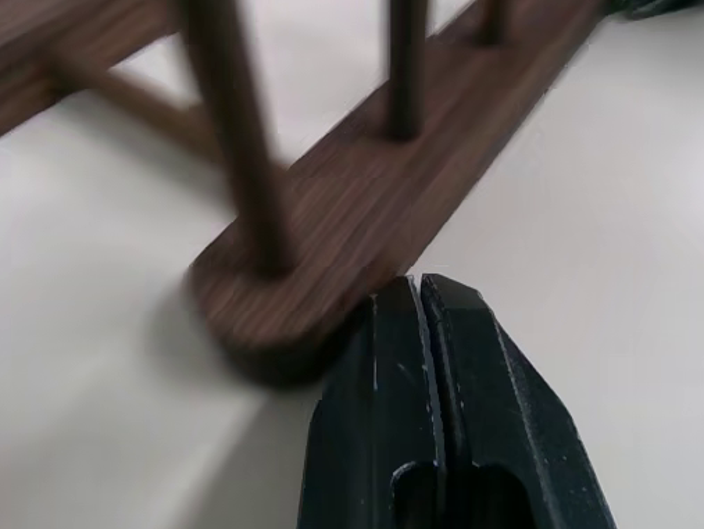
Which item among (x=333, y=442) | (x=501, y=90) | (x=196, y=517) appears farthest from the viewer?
(x=501, y=90)

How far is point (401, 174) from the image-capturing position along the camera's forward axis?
10.4 centimetres

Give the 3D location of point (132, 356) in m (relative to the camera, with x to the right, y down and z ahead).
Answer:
(-0.039, 0.016, 0.099)

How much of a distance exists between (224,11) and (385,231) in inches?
1.79

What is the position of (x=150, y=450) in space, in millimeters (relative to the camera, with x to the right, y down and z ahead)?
(-32, 30, 89)

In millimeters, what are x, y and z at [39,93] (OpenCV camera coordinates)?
(-80, -44, 141)

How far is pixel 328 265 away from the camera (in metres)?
0.091

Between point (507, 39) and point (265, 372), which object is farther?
point (507, 39)

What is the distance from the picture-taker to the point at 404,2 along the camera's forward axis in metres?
0.093

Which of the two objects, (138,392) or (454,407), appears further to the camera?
(138,392)

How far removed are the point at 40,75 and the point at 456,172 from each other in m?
0.108

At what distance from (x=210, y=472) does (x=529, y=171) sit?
9.7cm

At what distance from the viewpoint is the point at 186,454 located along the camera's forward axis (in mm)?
89

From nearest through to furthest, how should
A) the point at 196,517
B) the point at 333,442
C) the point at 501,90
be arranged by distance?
the point at 333,442 < the point at 196,517 < the point at 501,90

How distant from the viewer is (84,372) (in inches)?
3.81

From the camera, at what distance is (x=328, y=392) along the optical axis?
0.228ft

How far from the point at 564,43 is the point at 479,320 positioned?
101mm

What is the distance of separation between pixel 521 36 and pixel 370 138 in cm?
5.2

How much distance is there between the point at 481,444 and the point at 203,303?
0.051m

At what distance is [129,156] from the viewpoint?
13.1cm

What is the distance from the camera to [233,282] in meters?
0.091

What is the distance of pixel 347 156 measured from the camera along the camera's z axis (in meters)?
0.108

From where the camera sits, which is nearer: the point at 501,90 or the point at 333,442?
the point at 333,442
